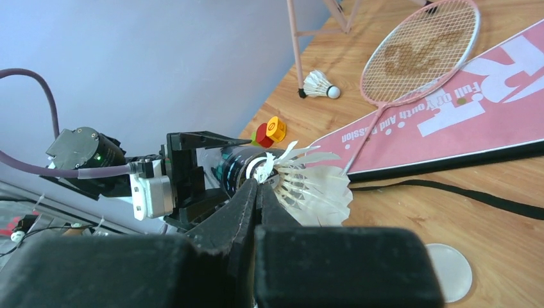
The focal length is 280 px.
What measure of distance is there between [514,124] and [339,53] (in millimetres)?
458

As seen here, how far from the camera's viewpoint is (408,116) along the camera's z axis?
0.445 metres

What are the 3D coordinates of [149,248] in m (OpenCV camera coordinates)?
(-0.014, 0.011, 0.032)

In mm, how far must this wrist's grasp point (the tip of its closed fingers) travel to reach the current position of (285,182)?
30

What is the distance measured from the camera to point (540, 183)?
0.303 meters

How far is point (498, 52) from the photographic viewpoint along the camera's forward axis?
0.399 meters

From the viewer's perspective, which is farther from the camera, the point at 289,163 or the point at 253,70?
the point at 253,70

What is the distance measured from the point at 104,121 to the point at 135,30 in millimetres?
249

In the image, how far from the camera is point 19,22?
1.934 ft

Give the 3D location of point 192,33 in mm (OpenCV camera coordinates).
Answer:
(-207, -323, 740)

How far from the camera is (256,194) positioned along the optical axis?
119 millimetres

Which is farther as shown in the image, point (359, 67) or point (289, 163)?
point (359, 67)

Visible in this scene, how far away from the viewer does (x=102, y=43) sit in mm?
664

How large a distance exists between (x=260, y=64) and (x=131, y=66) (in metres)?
0.358

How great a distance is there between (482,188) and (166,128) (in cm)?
73.4

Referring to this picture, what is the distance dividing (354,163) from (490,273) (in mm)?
235

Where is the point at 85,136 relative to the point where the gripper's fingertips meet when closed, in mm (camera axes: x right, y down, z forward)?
(-208, -37, 169)

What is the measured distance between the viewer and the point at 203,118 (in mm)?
830

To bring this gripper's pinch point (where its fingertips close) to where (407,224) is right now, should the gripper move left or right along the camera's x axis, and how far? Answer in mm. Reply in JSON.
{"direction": "right", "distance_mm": 197}

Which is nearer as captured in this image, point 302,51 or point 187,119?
point 187,119

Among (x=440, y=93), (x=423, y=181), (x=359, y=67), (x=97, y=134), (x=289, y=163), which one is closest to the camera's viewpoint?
(x=289, y=163)

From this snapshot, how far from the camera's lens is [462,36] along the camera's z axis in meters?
0.445

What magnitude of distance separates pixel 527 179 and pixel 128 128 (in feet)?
2.692

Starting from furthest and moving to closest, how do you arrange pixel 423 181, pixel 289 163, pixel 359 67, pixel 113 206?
1. pixel 113 206
2. pixel 359 67
3. pixel 423 181
4. pixel 289 163

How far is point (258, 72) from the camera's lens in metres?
0.851

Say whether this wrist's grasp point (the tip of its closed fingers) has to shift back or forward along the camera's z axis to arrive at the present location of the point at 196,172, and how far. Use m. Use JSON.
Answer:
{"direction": "forward", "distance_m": 0.248}

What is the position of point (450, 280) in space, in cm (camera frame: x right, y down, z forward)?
(20.7, 14.6, 31.2)
